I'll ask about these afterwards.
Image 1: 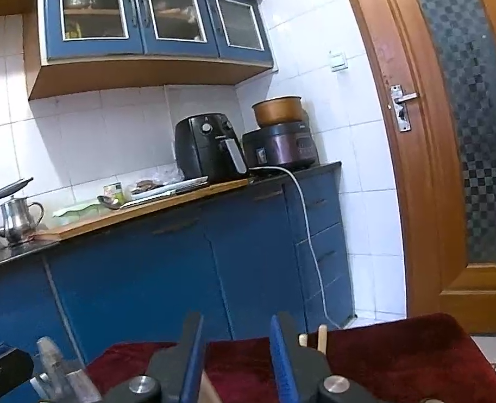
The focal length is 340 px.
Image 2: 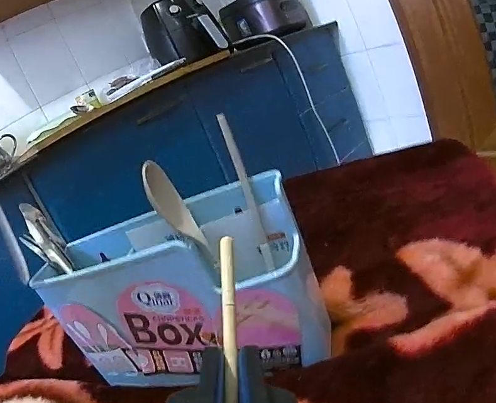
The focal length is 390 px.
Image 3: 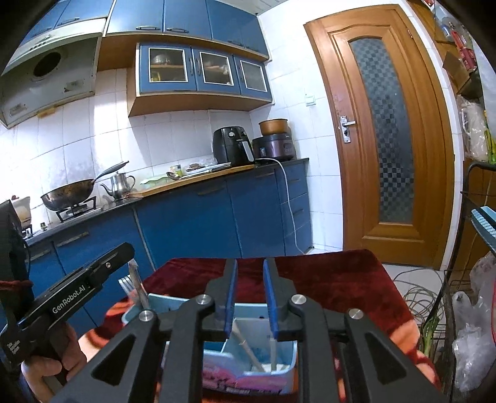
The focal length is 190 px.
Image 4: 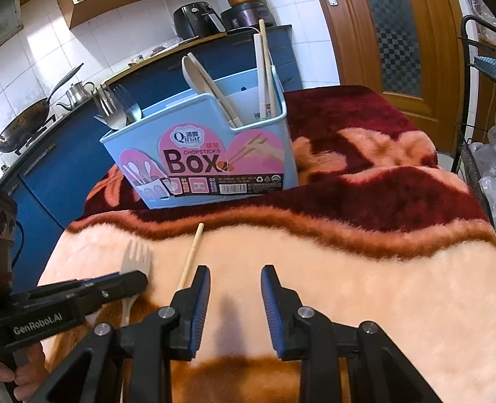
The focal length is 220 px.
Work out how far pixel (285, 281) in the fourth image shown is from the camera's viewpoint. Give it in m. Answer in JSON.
{"estimate_m": 0.14}
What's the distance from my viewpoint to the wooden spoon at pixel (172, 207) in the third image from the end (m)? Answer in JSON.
{"estimate_m": 0.25}
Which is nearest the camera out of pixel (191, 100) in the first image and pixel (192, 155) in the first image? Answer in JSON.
{"estimate": "pixel (192, 155) in the first image"}
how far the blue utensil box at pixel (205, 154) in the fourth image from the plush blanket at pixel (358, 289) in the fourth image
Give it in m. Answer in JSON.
{"estimate_m": 0.16}
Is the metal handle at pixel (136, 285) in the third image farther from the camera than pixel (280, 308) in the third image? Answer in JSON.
{"estimate": true}
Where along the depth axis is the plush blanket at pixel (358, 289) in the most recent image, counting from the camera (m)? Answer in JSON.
{"estimate_m": 0.12}
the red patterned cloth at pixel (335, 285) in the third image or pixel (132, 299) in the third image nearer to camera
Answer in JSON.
{"estimate": "pixel (132, 299) in the third image"}
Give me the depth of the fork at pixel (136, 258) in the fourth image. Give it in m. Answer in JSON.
{"estimate_m": 0.18}
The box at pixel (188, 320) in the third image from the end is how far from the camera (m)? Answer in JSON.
{"estimate_m": 0.22}
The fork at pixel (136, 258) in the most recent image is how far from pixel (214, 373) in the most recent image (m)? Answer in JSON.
{"estimate_m": 0.12}
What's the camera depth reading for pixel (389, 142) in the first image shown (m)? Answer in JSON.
{"estimate_m": 1.26}
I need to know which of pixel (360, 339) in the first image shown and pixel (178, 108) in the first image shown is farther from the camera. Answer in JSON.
{"estimate": "pixel (178, 108) in the first image shown"}
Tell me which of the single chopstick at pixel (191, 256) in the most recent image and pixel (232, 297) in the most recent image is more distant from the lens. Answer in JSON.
{"estimate": "single chopstick at pixel (191, 256) in the most recent image"}
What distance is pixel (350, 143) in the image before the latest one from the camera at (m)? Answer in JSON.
{"estimate_m": 1.04}
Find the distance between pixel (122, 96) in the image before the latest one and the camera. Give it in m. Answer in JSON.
{"estimate_m": 0.88}
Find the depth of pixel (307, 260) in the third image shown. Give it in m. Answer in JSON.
{"estimate_m": 0.42}
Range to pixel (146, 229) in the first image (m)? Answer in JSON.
{"estimate_m": 0.83}
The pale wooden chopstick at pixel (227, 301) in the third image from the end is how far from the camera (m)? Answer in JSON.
{"estimate_m": 0.14}
